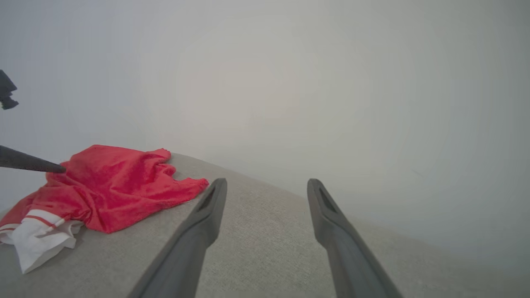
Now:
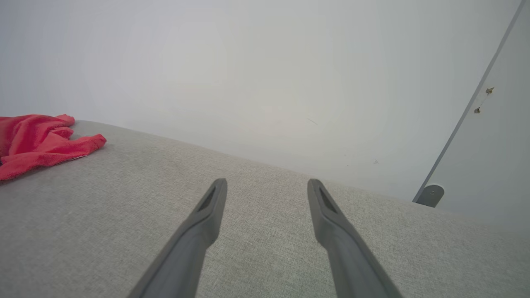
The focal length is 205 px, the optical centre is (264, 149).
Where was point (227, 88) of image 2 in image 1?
[316, 131]
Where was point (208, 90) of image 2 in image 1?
[294, 132]
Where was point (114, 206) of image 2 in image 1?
[232, 272]
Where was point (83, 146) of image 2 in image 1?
[190, 190]
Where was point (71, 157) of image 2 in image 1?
[180, 201]
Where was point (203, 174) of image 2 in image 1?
[312, 240]
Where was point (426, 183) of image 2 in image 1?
out of view
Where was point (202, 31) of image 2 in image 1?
[297, 77]
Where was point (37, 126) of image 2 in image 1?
[149, 164]
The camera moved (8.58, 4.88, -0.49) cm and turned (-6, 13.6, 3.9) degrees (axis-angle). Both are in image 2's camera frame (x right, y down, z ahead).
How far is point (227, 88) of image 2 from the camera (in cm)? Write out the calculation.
In image 1: (316, 131)
Lens distortion: small
Corrected for the turn = (316, 131) rotated by (6, -13.6, -3.9) degrees = (265, 108)
Disparity in x = 265 - 227 = 38 px
Pixels from centre = 265 - 264 = 1 px
Depth = (focal length * move right - pixels from centre * move ahead) / disparity = (205 * 8.58 - 1 * (-0.49)) / 38 = (1758.9 - (-0.49)) / 38 = 1759.39 / 38 = 46.3 cm
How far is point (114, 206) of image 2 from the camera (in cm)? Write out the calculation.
In image 1: (232, 272)
Lens distortion: small
Corrected for the turn = (232, 272) rotated by (6, -13.6, -3.9) degrees = (191, 254)
Disparity in x = 191 - 114 = 77 px
Pixels from centre = 191 - 264 = -73 px
Depth = (focal length * move right - pixels from centre * move ahead) / disparity = (205 * 8.58 - (-73) * (-0.49)) / 77 = (1758.9 - 35.77) / 77 = 1723.13 / 77 = 22.4 cm
